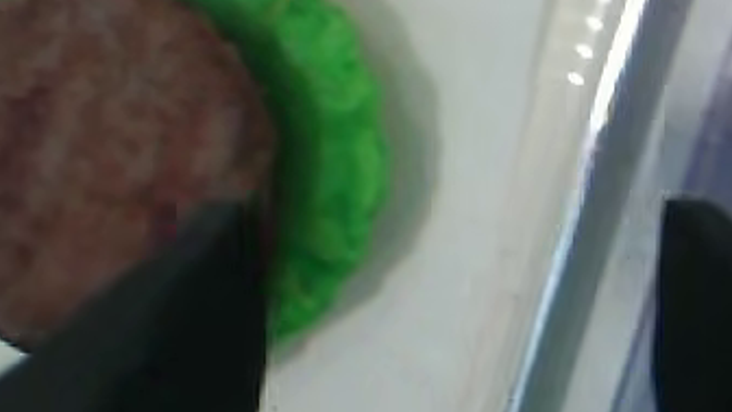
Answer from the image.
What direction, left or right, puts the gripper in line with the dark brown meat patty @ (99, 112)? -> Left.
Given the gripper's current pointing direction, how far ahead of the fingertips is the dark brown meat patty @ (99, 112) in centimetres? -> 10.3 cm.
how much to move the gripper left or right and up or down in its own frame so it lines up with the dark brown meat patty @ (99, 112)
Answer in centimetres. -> Left: 7.6 cm / down: 2.8 cm.
